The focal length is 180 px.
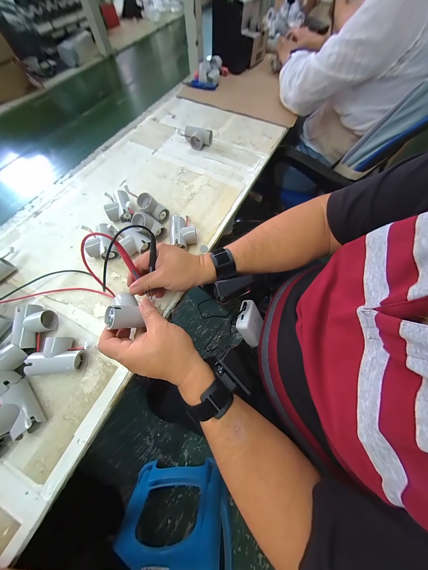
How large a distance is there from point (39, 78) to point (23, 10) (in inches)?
9.06

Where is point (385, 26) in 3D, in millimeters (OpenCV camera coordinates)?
(391, -590, 420)

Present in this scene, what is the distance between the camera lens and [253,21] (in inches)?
26.44

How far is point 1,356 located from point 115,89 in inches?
46.81

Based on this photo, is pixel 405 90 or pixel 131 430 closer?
pixel 405 90

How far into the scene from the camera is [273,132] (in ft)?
1.854

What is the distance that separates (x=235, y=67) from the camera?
0.688 metres

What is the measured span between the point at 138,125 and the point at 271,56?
0.608m

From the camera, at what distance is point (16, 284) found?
359mm

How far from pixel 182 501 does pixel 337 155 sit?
1.550m

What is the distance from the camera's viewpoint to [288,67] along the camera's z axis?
577mm

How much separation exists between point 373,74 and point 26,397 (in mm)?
1018

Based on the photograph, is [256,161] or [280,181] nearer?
[256,161]

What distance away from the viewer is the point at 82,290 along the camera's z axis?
357 millimetres

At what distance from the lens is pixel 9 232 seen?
0.406m

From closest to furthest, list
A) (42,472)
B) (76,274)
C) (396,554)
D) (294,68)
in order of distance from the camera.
1. (396,554)
2. (42,472)
3. (76,274)
4. (294,68)

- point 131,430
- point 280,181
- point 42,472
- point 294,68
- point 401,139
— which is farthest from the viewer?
point 131,430

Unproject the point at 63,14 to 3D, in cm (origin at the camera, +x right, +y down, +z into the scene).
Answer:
(-58.0, -104.5, 70.9)

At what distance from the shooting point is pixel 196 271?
30.0 centimetres

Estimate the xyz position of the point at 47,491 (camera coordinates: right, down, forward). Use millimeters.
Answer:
(-224, 278, 247)

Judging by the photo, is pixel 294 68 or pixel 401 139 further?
pixel 294 68

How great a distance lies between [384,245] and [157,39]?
1571 millimetres

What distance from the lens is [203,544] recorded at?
0.500m
